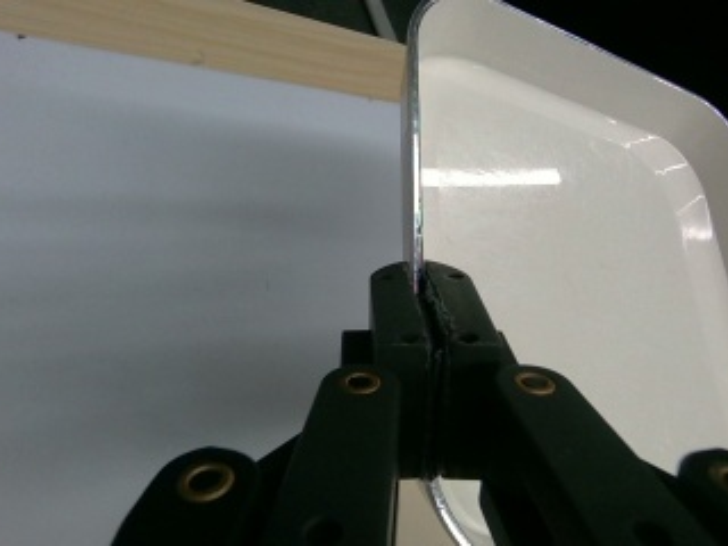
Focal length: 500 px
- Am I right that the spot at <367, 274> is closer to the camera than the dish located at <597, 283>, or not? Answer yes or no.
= No.
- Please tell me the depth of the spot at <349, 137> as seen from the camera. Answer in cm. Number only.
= 32.5
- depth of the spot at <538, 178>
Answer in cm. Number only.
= 18.8
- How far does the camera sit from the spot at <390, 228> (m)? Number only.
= 0.307
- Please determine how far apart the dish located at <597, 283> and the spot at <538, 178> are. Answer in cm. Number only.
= 4.5
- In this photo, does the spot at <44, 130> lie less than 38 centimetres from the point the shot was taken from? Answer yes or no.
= Yes.
